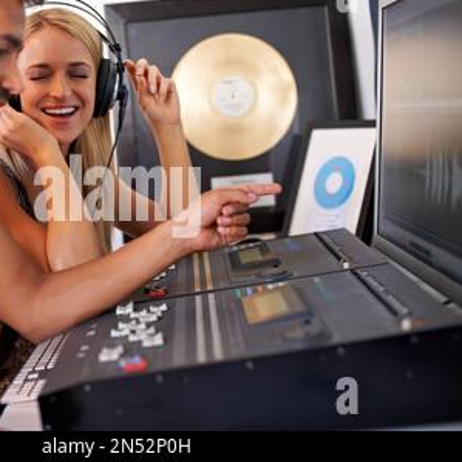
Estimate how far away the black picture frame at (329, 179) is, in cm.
154.0
